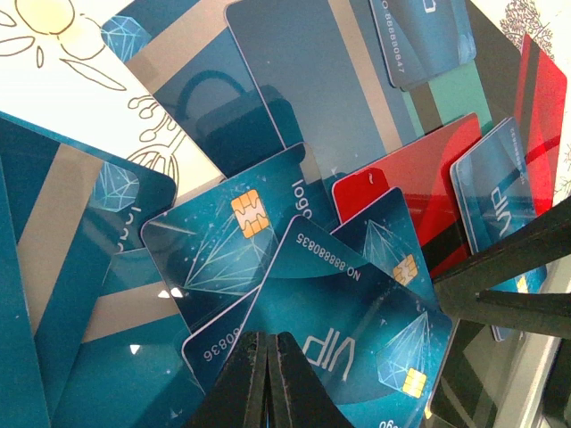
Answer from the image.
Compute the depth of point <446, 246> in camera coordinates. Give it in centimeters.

15.3

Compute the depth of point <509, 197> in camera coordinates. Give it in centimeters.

17.9

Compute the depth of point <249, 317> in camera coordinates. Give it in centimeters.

10.0

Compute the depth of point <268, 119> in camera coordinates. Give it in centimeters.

10.5

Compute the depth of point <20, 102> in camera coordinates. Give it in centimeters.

7.1

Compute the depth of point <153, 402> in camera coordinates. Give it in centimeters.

8.7

